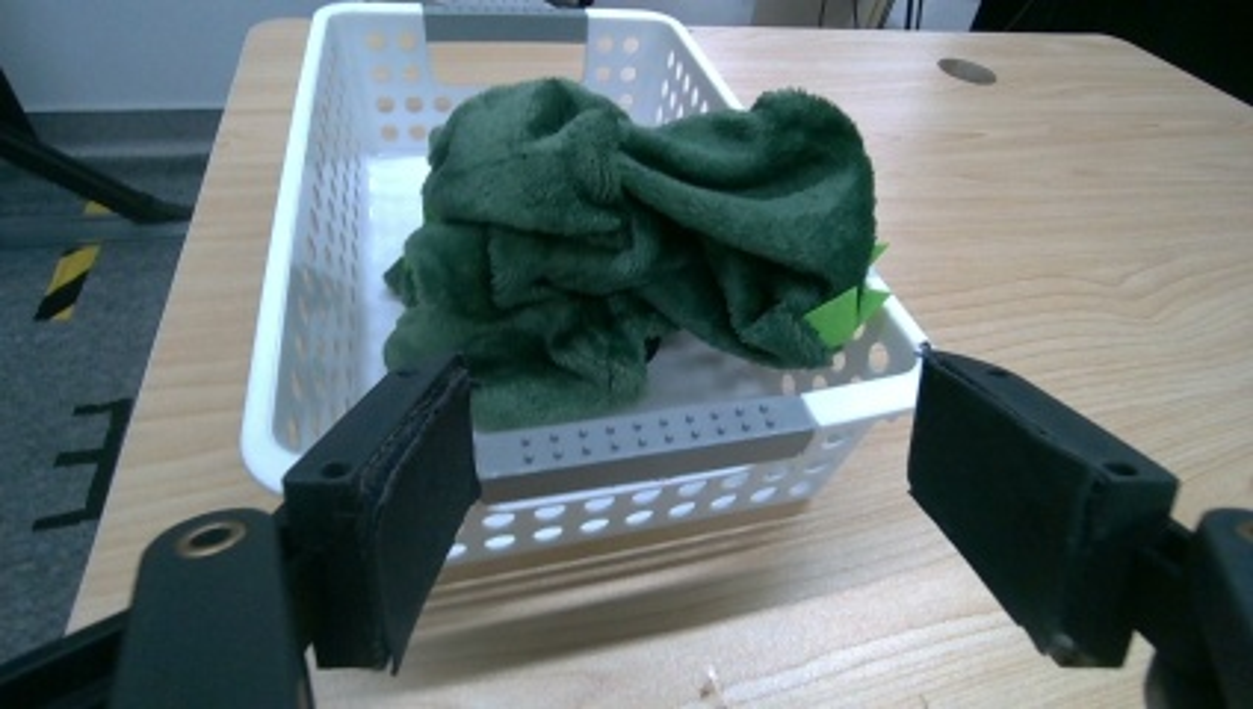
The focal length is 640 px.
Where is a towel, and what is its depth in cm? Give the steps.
Position in the image: (636, 246)
Endpoints: (404, 249), (868, 268)
Apparent span = √((868 − 404)² + (268 − 249)²) = 464 px
Physical span ≈ 14.3 cm
Distance = focal length × physical span ÷ apparent span = 640 × 14.3 ÷ 464 = 19.7 cm
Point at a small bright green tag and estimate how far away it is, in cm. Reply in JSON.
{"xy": [846, 308], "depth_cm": 18.5}
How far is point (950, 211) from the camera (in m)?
0.375
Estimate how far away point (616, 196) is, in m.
0.195
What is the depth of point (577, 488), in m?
0.149
